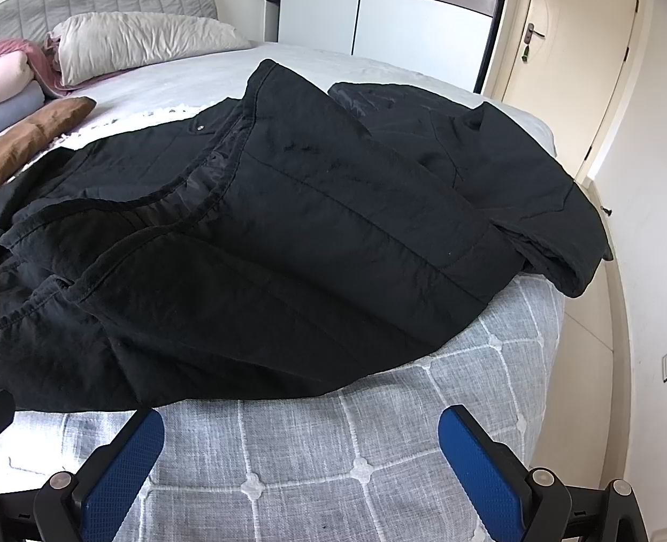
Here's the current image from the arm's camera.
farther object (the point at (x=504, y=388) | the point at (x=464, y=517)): The point at (x=504, y=388).
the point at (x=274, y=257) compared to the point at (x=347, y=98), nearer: The point at (x=274, y=257).
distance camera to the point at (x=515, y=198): 13.6 inches.
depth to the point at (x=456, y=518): 5.6 inches.
